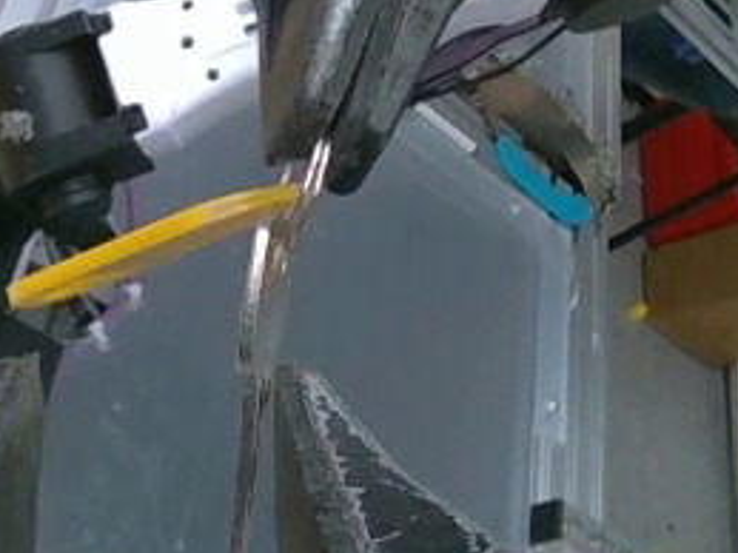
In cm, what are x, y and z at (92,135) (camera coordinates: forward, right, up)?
(52.3, -12.2, 6.2)

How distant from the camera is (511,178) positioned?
1035 mm

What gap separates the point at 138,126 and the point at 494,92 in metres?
0.584

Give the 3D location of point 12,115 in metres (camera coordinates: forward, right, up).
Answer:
(0.525, -0.158, 0.071)

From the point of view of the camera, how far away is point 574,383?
99.3cm

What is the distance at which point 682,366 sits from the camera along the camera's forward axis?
9.522 ft

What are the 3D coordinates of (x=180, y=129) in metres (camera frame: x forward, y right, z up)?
(0.544, -0.086, 0.066)

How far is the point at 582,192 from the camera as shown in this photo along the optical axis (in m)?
1.112

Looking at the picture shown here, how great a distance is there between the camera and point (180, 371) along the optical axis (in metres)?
0.700

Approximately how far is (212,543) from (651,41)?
1009 millimetres

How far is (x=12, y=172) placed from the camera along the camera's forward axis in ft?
1.731

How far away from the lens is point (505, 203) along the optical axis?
3.332 feet

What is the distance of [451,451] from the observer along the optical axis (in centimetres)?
85.3

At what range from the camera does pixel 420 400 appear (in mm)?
849
